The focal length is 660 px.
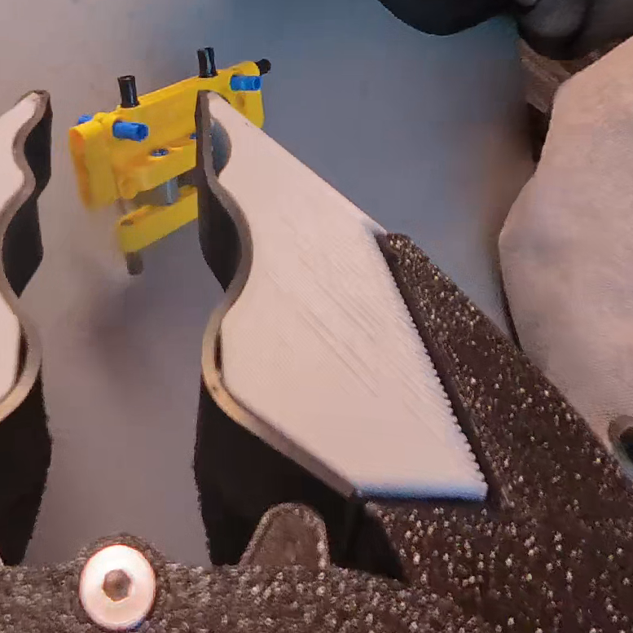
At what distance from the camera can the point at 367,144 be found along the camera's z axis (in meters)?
0.292

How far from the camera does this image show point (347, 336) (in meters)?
0.086

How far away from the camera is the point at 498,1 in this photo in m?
0.410

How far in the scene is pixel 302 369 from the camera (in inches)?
3.18

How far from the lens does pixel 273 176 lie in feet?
0.356

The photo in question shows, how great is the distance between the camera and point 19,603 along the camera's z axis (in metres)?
0.053

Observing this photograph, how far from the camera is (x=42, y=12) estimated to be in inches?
7.67

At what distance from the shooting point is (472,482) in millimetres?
75

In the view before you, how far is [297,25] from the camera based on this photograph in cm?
29.1
